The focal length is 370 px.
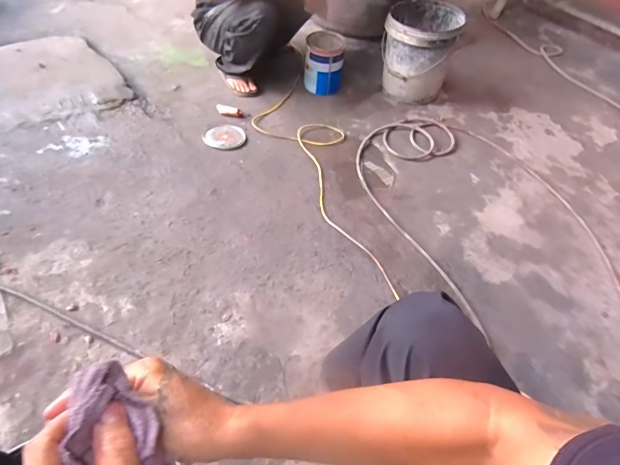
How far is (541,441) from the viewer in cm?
27.1

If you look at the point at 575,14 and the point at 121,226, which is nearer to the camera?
the point at 121,226

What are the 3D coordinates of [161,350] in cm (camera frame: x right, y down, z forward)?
(-35.7, 28.4, 89.6)

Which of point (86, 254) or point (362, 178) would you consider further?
point (362, 178)

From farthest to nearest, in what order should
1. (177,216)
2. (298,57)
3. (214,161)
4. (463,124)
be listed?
(298,57) → (463,124) → (214,161) → (177,216)

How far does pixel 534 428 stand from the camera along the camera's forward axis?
284mm

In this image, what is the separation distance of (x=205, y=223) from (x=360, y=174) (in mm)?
571

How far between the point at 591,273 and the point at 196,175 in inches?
50.13

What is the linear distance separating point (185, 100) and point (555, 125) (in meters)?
1.518

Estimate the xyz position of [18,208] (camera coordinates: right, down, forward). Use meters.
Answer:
(-0.852, -0.071, 1.093)

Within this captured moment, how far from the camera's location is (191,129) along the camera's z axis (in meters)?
1.408

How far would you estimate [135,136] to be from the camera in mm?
1354

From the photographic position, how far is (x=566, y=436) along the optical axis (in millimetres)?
265

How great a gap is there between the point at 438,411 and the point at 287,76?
1.608 metres

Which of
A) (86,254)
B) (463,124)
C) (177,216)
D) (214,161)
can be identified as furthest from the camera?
(463,124)

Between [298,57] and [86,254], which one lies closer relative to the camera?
[86,254]

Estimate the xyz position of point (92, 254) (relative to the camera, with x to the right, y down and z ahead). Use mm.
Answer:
(-591, 61, 1018)

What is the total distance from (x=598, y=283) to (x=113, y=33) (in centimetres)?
227.5

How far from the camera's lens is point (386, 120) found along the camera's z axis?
1.517 m

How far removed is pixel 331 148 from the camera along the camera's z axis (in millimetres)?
1424

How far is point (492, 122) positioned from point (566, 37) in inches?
35.04

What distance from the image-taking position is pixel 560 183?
1333 mm

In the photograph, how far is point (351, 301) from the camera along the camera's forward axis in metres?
1.019
